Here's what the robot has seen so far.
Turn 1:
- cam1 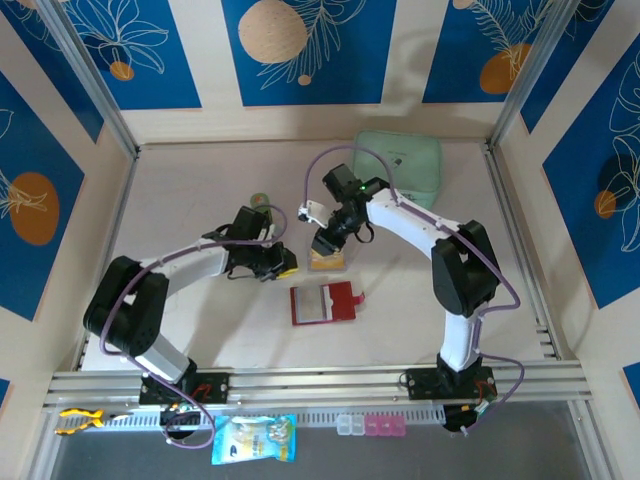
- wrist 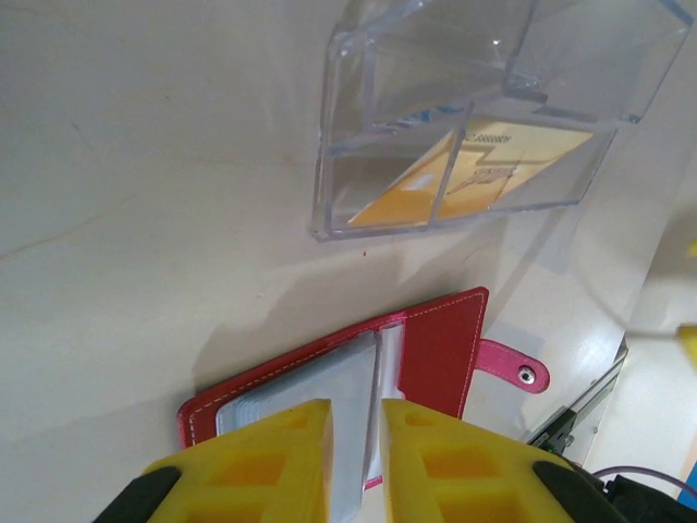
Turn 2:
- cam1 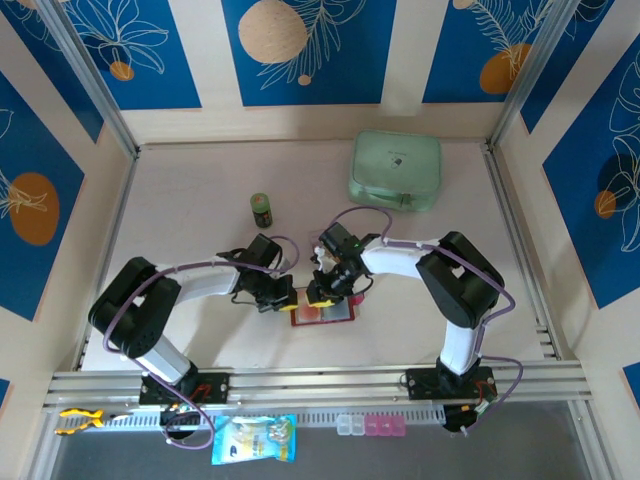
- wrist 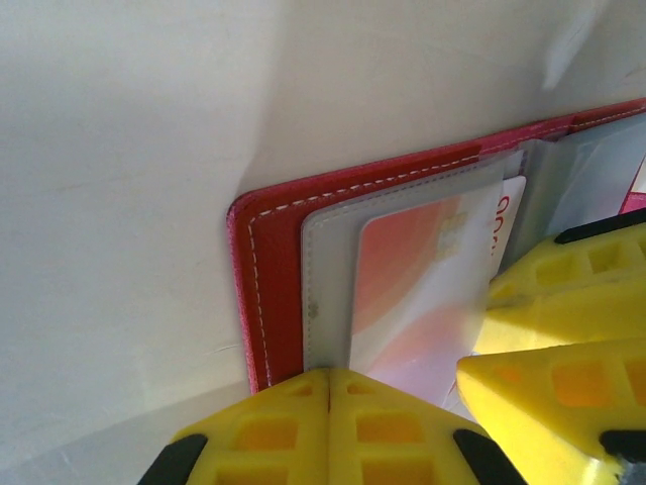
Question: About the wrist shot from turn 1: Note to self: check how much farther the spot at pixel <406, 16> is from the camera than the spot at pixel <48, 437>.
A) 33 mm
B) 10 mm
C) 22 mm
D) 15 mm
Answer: A)

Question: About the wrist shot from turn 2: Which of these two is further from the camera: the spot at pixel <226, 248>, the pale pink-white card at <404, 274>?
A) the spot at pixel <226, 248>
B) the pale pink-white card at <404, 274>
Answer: B)

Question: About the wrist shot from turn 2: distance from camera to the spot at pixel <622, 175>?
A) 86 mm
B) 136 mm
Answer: B)

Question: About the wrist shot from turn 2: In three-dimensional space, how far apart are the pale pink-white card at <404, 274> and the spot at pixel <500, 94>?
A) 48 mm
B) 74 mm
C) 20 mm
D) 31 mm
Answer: A)

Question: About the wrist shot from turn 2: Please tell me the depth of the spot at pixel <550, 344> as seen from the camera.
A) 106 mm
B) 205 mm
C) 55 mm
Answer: A)

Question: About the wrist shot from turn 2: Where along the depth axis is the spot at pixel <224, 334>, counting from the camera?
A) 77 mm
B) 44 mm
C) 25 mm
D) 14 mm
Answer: A)

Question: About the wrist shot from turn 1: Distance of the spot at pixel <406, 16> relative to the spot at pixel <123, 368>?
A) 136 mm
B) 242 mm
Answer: A)

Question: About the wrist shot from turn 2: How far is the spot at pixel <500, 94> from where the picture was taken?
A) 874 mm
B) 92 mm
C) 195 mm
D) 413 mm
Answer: B)

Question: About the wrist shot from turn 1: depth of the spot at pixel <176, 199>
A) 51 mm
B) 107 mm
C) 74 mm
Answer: B)

